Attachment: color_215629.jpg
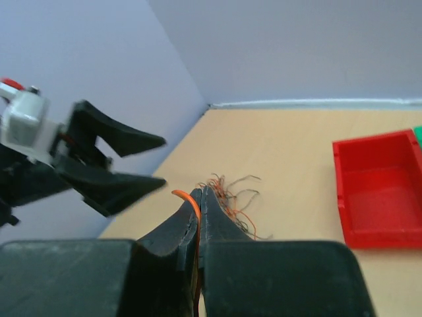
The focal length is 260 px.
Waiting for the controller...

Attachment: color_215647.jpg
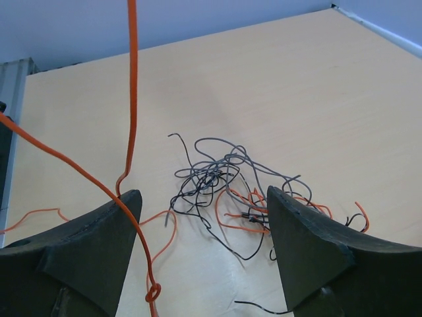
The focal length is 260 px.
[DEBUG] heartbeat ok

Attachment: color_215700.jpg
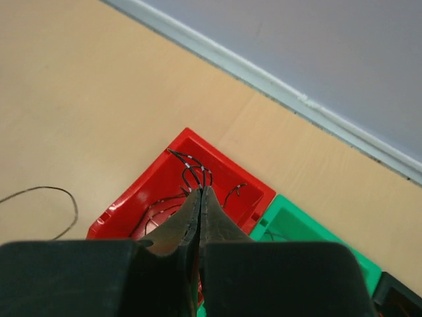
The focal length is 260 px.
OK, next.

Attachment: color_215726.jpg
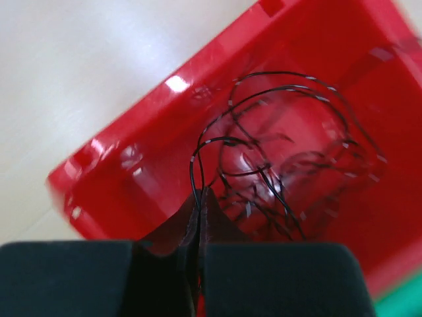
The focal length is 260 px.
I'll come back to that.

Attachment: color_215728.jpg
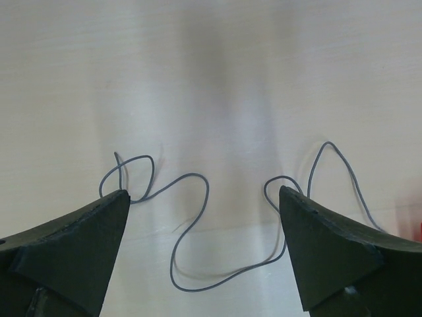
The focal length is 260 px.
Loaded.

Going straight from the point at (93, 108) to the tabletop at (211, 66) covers 11.0 cm.
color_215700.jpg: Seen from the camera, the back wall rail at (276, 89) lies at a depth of 42.7 cm.
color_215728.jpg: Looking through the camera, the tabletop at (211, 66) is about 22.1 cm away.
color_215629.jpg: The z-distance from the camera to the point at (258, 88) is 79.9 cm.
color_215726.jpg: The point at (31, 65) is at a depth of 17.3 cm.
